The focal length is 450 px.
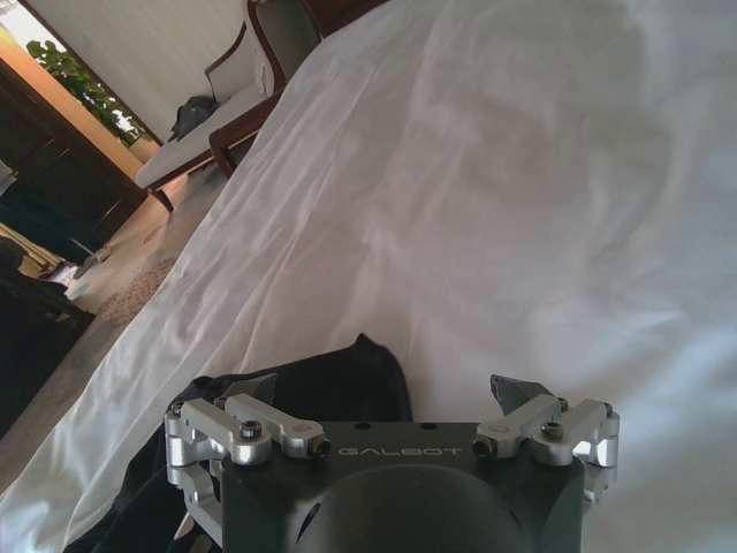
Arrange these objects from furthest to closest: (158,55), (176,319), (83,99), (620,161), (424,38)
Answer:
(83,99) → (158,55) → (424,38) → (176,319) → (620,161)

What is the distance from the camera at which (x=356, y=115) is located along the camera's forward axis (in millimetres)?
688

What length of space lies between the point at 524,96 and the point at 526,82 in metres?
0.027

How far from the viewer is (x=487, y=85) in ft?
1.719

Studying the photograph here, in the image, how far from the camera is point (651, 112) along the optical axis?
0.339 m

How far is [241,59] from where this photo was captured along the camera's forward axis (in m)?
3.226

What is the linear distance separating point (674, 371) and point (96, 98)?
19.180ft

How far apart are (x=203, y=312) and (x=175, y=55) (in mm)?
3608

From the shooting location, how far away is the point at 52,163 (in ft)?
13.450

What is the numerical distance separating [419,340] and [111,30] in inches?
162.21

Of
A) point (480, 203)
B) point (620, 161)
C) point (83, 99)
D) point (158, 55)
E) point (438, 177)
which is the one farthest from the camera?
point (83, 99)

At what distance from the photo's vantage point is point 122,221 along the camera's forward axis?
448.1cm

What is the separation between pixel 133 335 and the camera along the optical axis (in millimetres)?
623

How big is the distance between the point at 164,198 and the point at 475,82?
3557mm

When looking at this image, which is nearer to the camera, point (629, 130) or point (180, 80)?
point (629, 130)

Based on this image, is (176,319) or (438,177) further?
(176,319)

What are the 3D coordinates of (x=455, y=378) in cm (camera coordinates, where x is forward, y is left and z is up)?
(29.2, -6.0, -6.4)

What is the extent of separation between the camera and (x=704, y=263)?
24.7 cm

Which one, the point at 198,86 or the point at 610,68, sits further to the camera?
the point at 198,86

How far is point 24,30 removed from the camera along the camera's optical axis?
3.869m

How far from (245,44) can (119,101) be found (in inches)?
57.85

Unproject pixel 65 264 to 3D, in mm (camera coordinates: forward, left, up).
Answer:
(4347, 2888, 156)

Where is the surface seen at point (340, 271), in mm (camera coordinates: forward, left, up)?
(439, 22, 9)
